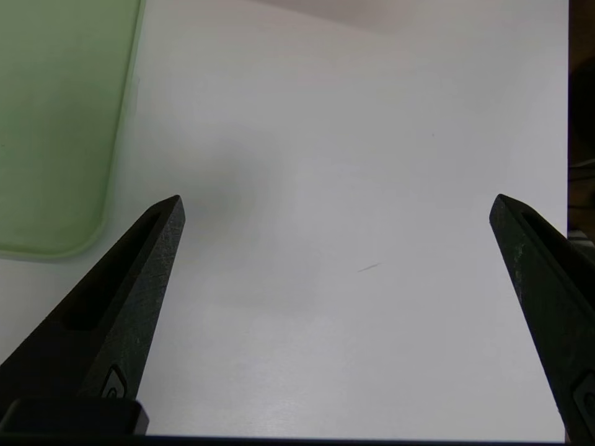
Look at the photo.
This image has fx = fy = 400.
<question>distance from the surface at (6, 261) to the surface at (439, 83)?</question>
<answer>Just about 37 centimetres.</answer>
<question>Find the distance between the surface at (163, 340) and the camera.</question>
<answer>About 28 centimetres from the camera.</answer>
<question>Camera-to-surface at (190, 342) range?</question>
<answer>I'd say 29 centimetres.</answer>
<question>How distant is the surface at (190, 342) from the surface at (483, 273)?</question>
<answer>It comes to 25 centimetres.</answer>
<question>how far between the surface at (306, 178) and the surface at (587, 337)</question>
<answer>approx 26 centimetres</answer>
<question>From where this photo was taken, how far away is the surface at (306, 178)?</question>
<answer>Approximately 32 centimetres.</answer>
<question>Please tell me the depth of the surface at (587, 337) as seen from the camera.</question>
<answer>The camera is 7 centimetres from the surface at (587, 337).</answer>
